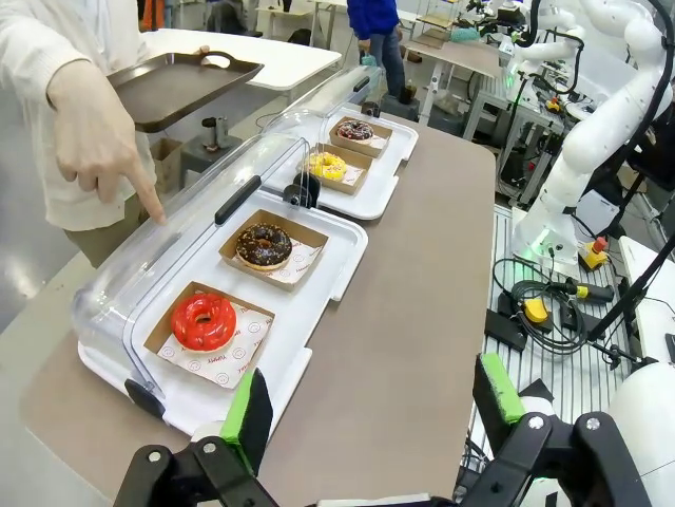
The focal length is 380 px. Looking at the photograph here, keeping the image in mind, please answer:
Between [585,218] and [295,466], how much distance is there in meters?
2.402

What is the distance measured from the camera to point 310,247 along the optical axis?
658 millimetres

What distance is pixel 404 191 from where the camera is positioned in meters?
0.848

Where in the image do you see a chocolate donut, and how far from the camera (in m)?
(265,245), 0.621 m

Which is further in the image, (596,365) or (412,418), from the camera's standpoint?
(596,365)

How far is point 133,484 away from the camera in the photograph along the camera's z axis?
8.4 centimetres

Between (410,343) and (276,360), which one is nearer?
(276,360)

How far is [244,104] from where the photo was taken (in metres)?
2.515

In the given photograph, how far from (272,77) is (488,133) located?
2758 millimetres

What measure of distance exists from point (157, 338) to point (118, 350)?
0.453ft

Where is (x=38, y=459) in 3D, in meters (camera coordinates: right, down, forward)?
(-1.035, 0.696, 0.893)

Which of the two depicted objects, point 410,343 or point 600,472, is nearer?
point 600,472

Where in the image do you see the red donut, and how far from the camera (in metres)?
[204, 320], 0.507 metres

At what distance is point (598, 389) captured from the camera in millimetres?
710

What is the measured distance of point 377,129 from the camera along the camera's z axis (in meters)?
1.000

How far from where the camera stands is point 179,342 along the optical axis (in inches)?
19.50

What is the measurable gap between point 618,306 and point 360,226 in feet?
1.821

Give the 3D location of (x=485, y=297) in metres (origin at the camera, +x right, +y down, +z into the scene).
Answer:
(0.273, 0.070, 0.663)

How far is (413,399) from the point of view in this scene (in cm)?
50.7
